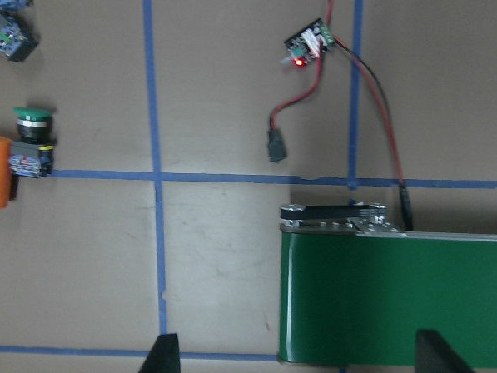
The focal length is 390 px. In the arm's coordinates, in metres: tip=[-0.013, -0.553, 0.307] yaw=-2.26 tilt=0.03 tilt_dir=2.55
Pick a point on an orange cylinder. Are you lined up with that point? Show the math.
Orange cylinder: pixel (2, 141)
Where the gripper would land: (275, 209)
Error right in the image ≈ -0.309 m
Error up in the image ≈ 0.091 m
Image right, in the arm's axes = (cos(yaw), sin(yaw)) = (cos(-2.26), sin(-2.26)) = (-0.636, -0.772)
Image up, in the arm's axes = (-sin(yaw), cos(yaw)) = (0.772, -0.636)
Move = error right · image right + error up · image up = -0.309 · (-0.636, -0.772) + 0.091 · (0.772, -0.636) = (0.267, 0.181) m
Target = tip + move = (-0.013, -0.553) + (0.267, 0.181) = (0.254, -0.372) m
Length of the move = √(0.267² + 0.181²) = 0.323 m
Lined up (within 0.02 m)? 0.323 ≥ 0.02, so no
